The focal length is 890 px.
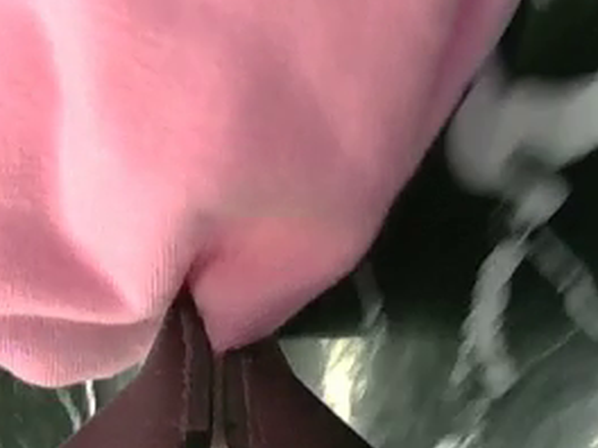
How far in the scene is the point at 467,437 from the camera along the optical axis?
142 millimetres

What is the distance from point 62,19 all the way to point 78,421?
107mm

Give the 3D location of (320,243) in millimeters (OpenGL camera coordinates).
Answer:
(3, -3, -120)

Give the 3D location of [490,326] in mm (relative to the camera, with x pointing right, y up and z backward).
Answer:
(27, -15, -129)

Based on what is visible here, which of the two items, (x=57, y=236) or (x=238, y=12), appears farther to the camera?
(x=57, y=236)

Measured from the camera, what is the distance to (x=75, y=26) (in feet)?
0.372

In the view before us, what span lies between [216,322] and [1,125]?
0.045 meters

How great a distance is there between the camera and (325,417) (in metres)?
0.096

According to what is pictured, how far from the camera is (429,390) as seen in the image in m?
0.141

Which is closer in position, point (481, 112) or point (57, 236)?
point (481, 112)

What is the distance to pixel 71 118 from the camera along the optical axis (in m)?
0.123

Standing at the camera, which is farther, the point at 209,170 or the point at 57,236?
the point at 57,236

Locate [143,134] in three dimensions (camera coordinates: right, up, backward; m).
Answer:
(-0.020, 0.012, -0.115)

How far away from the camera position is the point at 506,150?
0.374 feet

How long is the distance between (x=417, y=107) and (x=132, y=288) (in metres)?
0.048

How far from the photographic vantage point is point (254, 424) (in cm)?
9.3

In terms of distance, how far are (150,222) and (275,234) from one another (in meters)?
0.017

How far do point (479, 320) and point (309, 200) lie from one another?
0.107 feet

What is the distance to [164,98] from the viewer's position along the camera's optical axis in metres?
0.112

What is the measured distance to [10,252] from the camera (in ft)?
0.446

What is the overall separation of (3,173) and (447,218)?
0.068 metres
